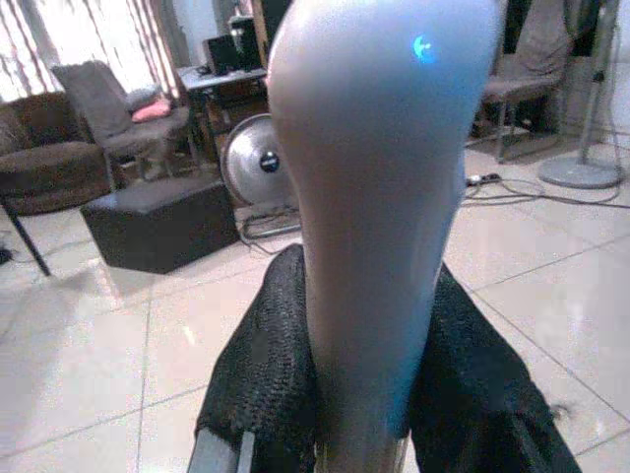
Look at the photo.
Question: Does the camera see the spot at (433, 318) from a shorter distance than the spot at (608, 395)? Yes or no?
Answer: yes

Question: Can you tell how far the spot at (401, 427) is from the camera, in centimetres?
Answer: 7.1 centimetres

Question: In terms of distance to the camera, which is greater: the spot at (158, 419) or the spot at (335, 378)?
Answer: the spot at (158, 419)

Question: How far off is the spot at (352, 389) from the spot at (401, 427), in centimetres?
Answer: 1.5 centimetres

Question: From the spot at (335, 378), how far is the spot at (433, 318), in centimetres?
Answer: 1.9 centimetres

